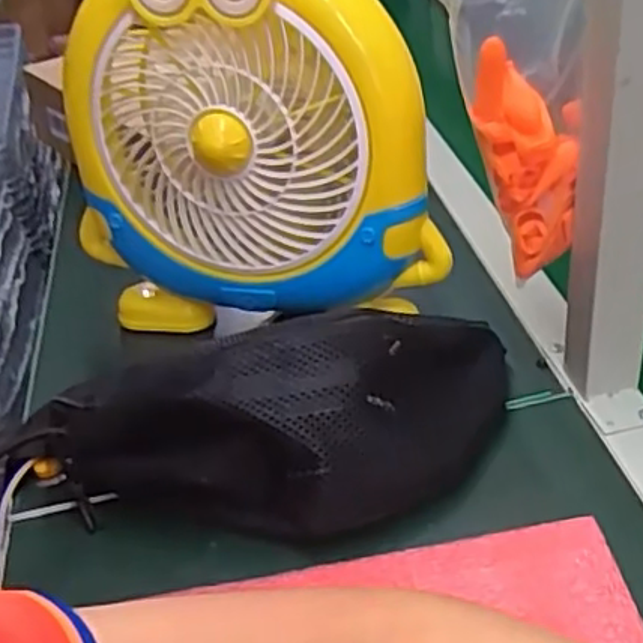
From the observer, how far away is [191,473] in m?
0.485

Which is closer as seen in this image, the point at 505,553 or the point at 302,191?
the point at 505,553

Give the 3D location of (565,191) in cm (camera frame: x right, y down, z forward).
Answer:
(14.2, -7.5, 48.4)

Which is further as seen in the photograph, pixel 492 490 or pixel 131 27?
pixel 131 27

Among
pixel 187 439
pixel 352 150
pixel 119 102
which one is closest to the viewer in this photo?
pixel 187 439

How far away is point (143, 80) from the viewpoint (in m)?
0.573

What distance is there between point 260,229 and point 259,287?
1.68 inches

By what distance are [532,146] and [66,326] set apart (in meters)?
0.401

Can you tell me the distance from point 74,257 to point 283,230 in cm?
19.0

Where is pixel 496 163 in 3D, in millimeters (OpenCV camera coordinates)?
(103, -92, 494)

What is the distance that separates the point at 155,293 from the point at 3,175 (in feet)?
0.999

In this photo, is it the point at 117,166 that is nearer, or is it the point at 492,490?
the point at 492,490

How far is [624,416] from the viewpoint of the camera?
0.522 m

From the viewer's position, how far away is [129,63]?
0.575 m

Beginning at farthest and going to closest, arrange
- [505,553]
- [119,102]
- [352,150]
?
[119,102] > [352,150] > [505,553]

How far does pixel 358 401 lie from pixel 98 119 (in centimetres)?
26.3

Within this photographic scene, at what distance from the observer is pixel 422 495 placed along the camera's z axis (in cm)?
47.8

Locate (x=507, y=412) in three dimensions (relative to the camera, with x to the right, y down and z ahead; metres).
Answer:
(0.119, 0.058, 0.534)

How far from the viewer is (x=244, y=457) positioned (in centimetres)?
47.0

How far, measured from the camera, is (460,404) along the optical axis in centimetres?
51.7

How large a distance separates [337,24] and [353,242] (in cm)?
13.4

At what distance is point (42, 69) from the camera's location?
96.2 cm

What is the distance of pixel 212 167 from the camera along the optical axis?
554mm
